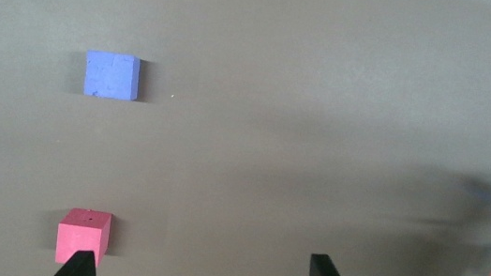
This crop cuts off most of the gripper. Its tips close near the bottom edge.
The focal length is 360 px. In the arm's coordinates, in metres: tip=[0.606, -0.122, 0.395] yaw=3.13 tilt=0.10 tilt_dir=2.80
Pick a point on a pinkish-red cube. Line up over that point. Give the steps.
Pinkish-red cube: pixel (84, 228)
Going straight down, the gripper lands at: (196, 146)
Offset right in the picture ≈ -0.159 m
Offset up in the picture ≈ -0.102 m
Picture right, in the arm's axes = (cos(yaw), sin(yaw)) = (cos(3.13), sin(3.13)) = (-1.000, 0.012)
Picture up, in the arm's axes = (-sin(yaw), cos(yaw)) = (-0.012, -1.000)
Move = offset right × picture right + offset up × picture up = -0.159 × (-1.000, 0.012) + (-0.102) × (-0.012, -1.000) = (0.160, 0.100) m
Goal = tip + move = (0.606, -0.122) + (0.160, 0.100) = (0.766, -0.022) m
Distance to move = √(0.160² + 0.100²) = 0.189 m
Lined up already (within 0.02 m)? 0.189 ≥ 0.02, so no
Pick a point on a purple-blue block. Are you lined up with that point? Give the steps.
Purple-blue block: pixel (111, 71)
Going straight down, the gripper lands at: (196, 146)
Offset right in the picture ≈ -0.107 m
Offset up in the picture ≈ 0.113 m
Picture right, in the arm's axes = (cos(yaw), sin(yaw)) = (cos(3.13), sin(3.13)) = (-1.000, 0.012)
Picture up, in the arm's axes = (-sin(yaw), cos(yaw)) = (-0.012, -1.000)
Move = offset right × picture right + offset up × picture up = -0.107 × (-1.000, 0.012) + 0.113 × (-0.012, -1.000) = (0.106, -0.114) m
Goal = tip + move = (0.606, -0.122) + (0.106, -0.114) = (0.712, -0.236) m
Distance to move = √(0.106² + (-0.114)²) = 0.156 m
Lined up (within 0.02 m)? 0.156 ≥ 0.02, so no
